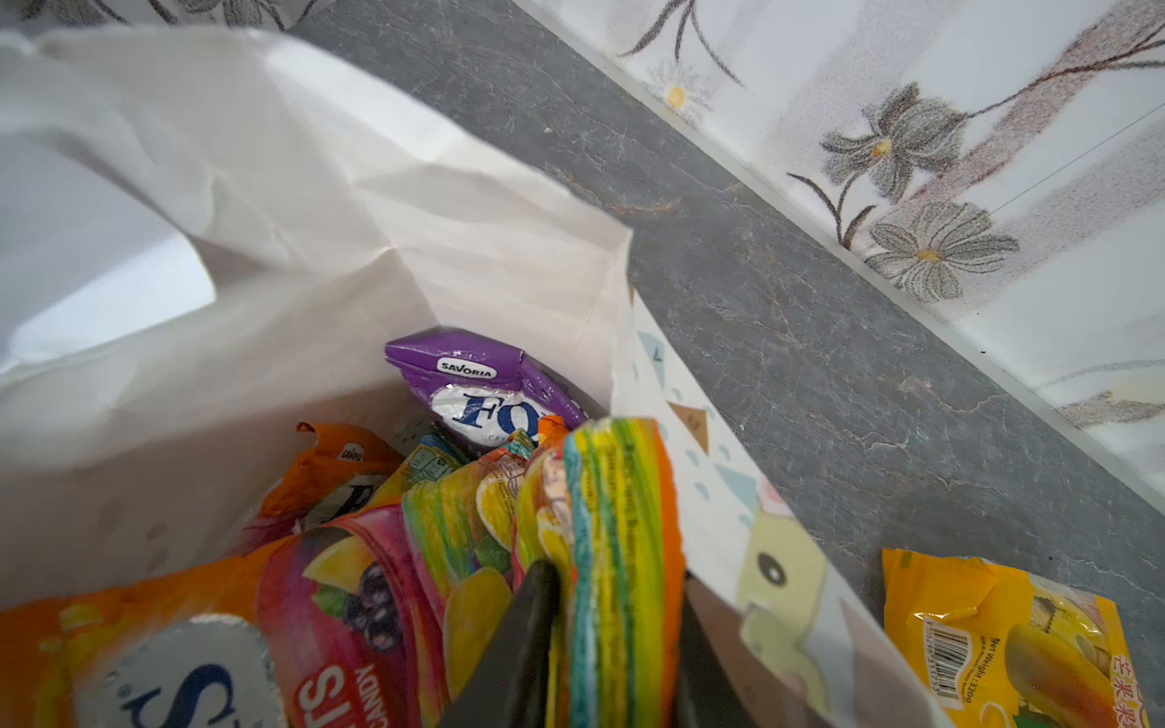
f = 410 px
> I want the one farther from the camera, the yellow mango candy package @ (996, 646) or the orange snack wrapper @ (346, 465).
The yellow mango candy package.
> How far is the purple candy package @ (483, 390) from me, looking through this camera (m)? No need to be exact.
0.18 m.
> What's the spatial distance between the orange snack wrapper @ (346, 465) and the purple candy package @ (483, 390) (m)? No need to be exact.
0.07 m.
